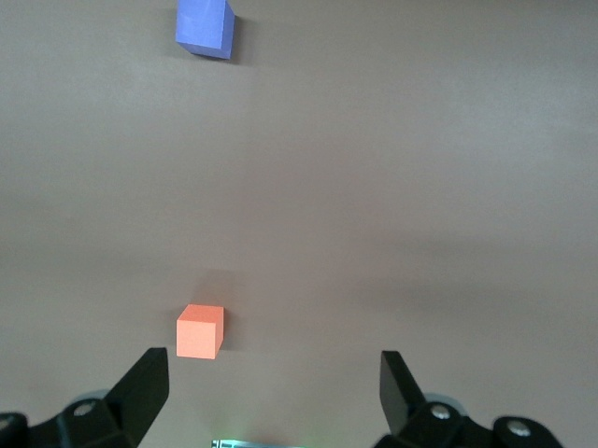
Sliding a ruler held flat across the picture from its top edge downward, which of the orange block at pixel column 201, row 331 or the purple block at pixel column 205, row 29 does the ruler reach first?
the purple block
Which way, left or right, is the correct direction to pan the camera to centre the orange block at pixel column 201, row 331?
left
